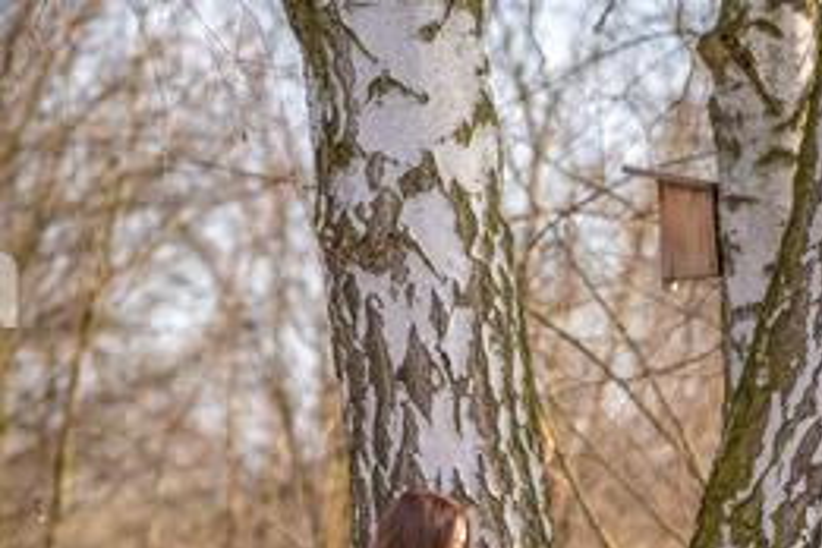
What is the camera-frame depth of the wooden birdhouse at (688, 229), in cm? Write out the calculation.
Edges: (686, 177), (691, 281)
True size across the line of sight ≈ 34.6 cm
Size in pixels = sqrt((691 - 686)^2 + (281 - 177)^2) = 104 px
Focal length ≈ 4500 px
Distance = focal length * true size / size in pixels = 4500 * 34.6 / 104 = 1497.1 cm
